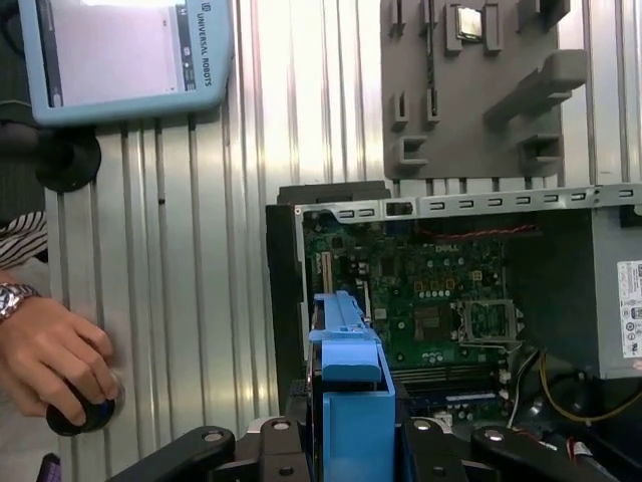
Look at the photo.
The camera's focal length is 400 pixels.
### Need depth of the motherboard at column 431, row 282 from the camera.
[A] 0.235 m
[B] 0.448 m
[B] 0.448 m

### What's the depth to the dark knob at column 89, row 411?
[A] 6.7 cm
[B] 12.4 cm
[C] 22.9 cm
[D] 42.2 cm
[D] 42.2 cm

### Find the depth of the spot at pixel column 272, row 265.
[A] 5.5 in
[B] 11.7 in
[B] 11.7 in

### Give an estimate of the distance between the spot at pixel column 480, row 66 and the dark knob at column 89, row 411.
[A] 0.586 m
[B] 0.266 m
[A] 0.586 m

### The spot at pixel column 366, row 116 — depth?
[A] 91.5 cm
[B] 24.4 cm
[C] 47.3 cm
[C] 47.3 cm

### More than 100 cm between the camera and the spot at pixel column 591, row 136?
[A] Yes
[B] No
[B] No

